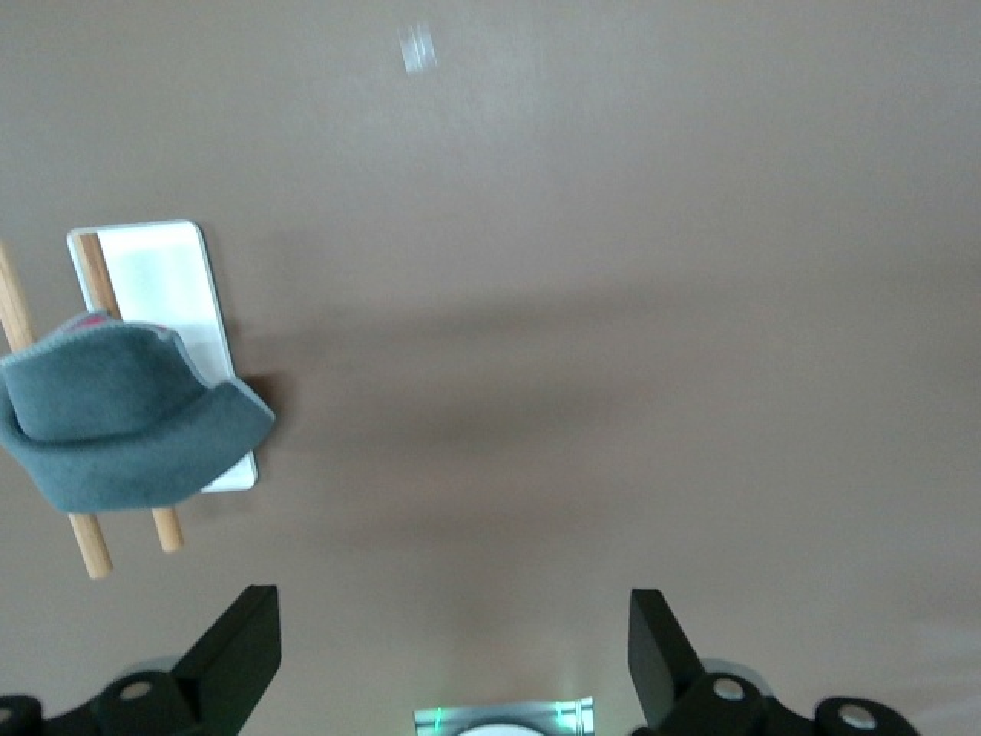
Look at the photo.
To center the gripper on the small pale scrap @ [414, 37], go left or right?
=> left
What forward distance along the tool axis separates the fingertips from the small pale scrap @ [414, 37], in centimetres? Leave out the unit.
=> 30.6
Up-down offset from the TCP line to the small pale scrap @ [414, 37], per the wrist camera, in centimetres?
=> 29.0 up
